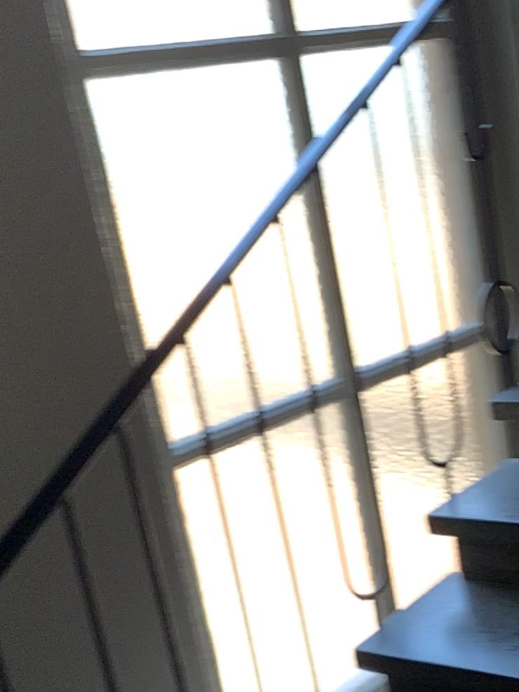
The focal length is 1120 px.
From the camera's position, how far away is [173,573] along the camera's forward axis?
218cm

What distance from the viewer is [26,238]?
2.00 meters

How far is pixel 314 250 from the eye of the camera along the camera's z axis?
2.21 meters

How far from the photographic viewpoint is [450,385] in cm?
314

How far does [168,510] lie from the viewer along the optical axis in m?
2.18

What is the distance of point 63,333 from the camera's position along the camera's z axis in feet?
6.73

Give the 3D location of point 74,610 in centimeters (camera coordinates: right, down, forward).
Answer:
(-34, 49, 205)

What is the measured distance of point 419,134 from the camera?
3.24m

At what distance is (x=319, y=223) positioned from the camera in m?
2.20

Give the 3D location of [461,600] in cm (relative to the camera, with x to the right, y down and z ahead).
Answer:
(41, 52, 222)

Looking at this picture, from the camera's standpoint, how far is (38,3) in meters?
2.02
